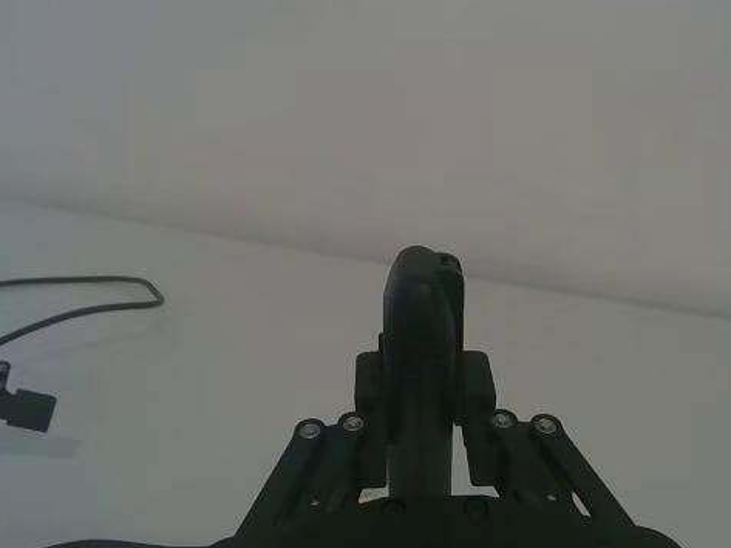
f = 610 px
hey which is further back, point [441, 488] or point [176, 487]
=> Point [176, 487] is further away.
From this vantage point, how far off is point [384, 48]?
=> 48.4 cm, roughly.
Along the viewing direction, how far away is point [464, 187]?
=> Around 51.9 cm.
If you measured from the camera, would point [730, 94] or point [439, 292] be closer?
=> Point [439, 292] is in front.
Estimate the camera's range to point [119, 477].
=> It's 33.0 cm away.
